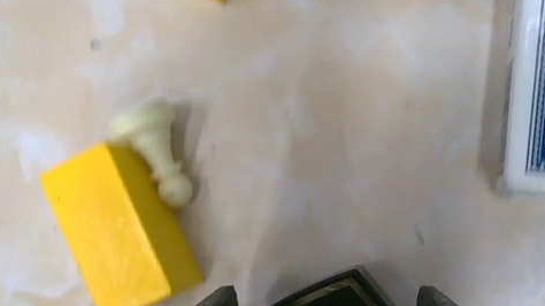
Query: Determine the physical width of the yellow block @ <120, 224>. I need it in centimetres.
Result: I'd estimate 3.0cm.
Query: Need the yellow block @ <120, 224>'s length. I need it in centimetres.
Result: I make the yellow block @ <120, 224> about 5.0cm.
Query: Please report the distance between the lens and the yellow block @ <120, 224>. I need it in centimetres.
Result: That's 14.6cm.
